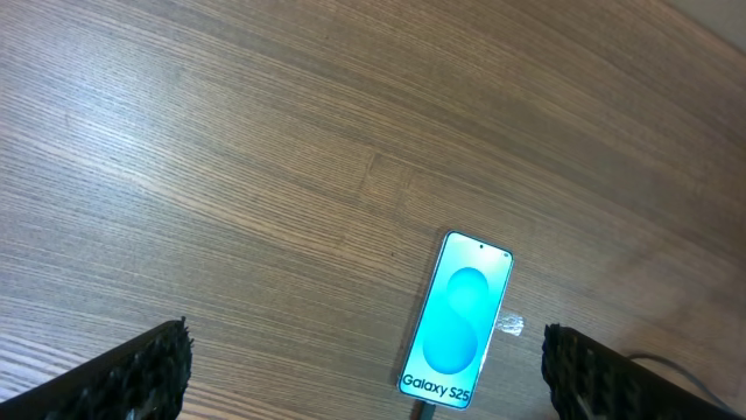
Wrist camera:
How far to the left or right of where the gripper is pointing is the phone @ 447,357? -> 6.4 cm to the right
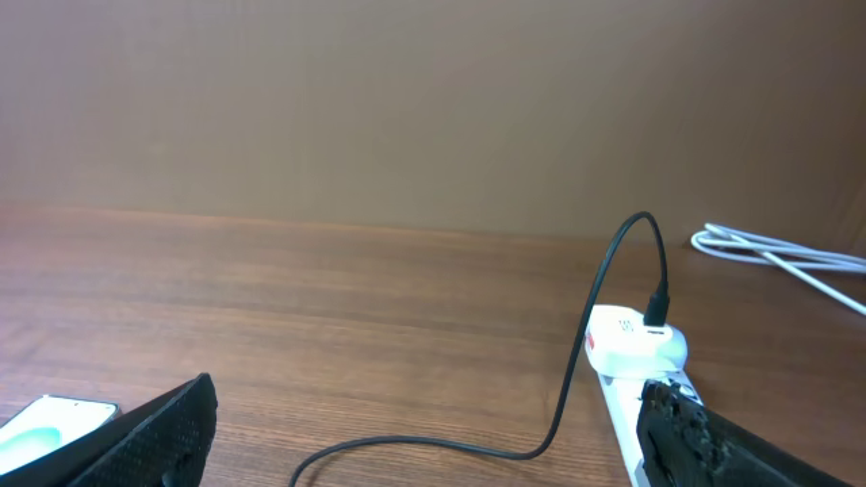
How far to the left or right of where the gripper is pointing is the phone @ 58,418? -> 26.3 cm to the left
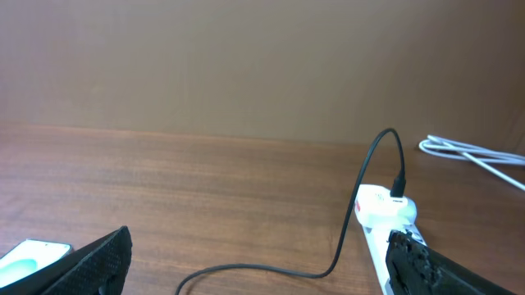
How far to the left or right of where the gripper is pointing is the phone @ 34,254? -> 26.3 cm to the left
